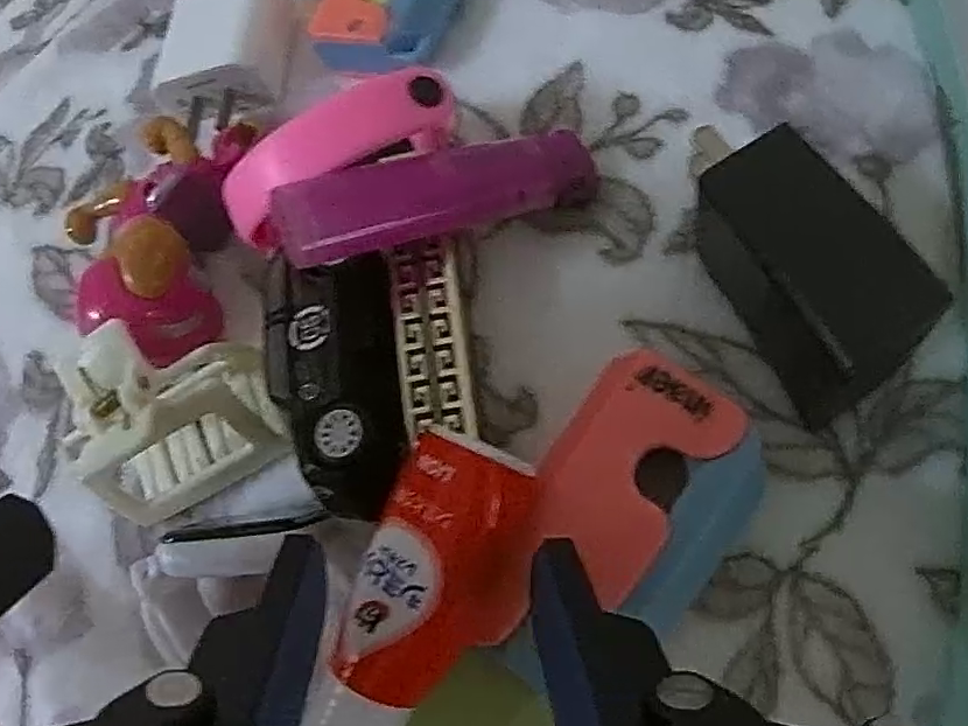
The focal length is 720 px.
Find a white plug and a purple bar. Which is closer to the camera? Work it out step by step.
White plug: at (229, 30), depth ≈ 20.7 cm
Purple bar: at (409, 199), depth ≈ 15.5 cm
Compare the depths: 15.5 < 20.7
Closer to the camera: purple bar
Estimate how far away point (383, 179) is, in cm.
15.4
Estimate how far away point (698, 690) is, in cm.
7.4
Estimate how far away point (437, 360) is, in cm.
15.8
